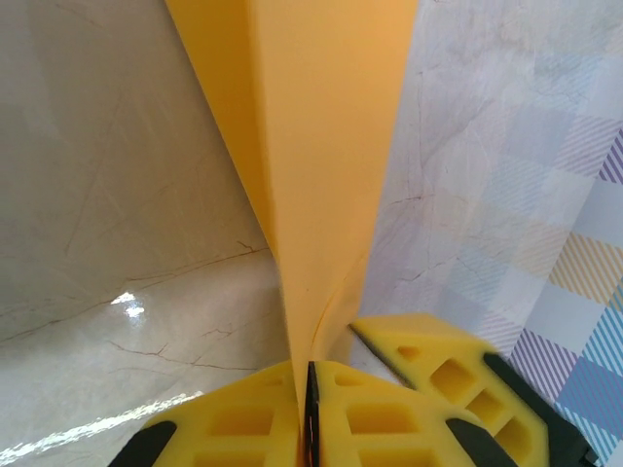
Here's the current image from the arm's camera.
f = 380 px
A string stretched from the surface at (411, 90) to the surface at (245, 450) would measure 0.131 m.
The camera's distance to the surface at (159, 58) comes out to 0.078 m.
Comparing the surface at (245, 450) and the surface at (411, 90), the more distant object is the surface at (411, 90).
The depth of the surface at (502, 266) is 0.341 m.
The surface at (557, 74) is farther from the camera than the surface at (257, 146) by 0.146 m.
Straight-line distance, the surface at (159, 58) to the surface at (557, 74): 0.269 m.
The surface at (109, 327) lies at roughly 0.093 m from the camera.
